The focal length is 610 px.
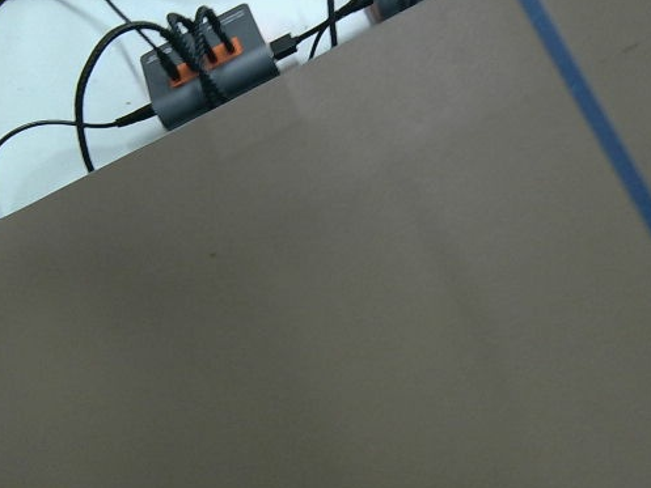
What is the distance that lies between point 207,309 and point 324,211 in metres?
0.08

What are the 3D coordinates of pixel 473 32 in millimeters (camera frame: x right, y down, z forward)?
(82, -118, 333)

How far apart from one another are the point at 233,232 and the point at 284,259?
0.03 meters

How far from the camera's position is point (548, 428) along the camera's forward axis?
0.30 metres

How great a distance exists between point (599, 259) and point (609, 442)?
8.8 cm

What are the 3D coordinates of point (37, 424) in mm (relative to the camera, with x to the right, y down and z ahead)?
(-159, 100, 337)

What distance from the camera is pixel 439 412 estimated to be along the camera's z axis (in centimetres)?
30.7

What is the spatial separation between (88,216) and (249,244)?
0.323 ft

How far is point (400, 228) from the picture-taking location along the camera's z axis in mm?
324

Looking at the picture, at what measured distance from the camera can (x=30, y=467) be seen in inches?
13.16

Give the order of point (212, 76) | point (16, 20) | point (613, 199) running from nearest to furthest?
point (613, 199) < point (212, 76) < point (16, 20)

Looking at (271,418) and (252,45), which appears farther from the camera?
(252,45)

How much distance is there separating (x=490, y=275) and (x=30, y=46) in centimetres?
42.1

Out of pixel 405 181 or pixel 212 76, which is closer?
pixel 405 181

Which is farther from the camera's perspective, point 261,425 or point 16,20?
point 16,20

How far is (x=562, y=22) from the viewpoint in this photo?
1.072ft

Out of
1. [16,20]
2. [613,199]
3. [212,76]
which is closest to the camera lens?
[613,199]

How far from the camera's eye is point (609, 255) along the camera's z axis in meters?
0.31

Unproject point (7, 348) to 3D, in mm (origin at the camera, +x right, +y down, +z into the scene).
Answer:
(-181, 60, 346)

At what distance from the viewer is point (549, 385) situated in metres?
0.30

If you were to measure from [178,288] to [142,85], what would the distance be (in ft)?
0.69

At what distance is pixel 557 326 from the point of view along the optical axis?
30.5cm

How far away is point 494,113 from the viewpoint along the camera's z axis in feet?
1.07
